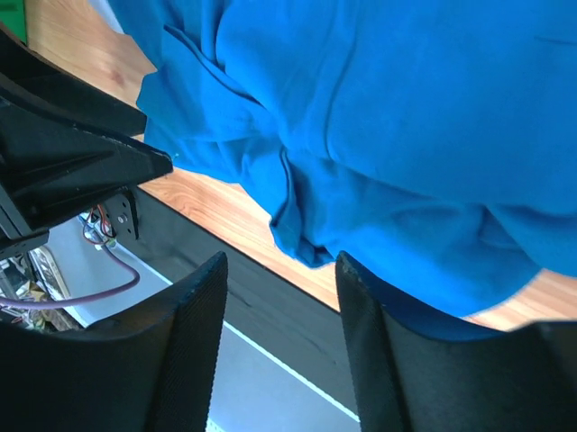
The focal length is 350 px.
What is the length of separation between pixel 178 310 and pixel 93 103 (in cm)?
19.5

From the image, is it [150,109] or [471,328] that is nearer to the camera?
[471,328]

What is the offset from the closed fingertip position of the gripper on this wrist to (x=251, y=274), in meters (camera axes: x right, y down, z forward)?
(-0.030, 0.036, 0.180)

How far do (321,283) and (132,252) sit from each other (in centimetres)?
28.8

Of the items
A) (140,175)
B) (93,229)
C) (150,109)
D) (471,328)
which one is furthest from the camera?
(93,229)

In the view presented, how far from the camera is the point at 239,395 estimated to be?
0.48 m

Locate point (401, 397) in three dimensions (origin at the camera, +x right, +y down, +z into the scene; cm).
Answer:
(2.4, 3.7, 7.0)

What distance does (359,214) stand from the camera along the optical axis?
192mm

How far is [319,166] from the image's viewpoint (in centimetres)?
19.6

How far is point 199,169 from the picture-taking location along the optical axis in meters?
0.24

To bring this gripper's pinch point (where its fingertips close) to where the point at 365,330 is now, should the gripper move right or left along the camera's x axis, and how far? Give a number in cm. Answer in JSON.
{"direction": "right", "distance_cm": 2.5}

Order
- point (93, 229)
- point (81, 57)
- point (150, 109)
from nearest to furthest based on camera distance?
point (150, 109)
point (81, 57)
point (93, 229)

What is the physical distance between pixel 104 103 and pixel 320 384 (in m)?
0.32

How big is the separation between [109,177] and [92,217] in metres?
0.32

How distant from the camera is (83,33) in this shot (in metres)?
0.30

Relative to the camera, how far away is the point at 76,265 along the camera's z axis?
63.3cm

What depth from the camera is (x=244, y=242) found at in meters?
0.32

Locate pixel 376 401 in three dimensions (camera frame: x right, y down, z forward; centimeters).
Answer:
(2.4, 4.9, 9.0)

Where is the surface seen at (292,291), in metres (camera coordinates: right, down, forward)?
(0.007, 0.067, 0.307)

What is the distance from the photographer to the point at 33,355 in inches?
1.63

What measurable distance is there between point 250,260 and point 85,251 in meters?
0.39

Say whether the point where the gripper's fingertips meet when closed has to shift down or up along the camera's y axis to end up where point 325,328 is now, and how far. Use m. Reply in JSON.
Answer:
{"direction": "down", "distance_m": 0.080}

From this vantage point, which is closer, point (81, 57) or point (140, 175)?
point (140, 175)

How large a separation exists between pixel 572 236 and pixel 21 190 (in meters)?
0.25

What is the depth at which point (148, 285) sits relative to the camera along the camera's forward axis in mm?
479

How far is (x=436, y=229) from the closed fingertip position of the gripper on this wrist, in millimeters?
83

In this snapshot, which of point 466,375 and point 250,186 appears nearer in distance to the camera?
point 466,375
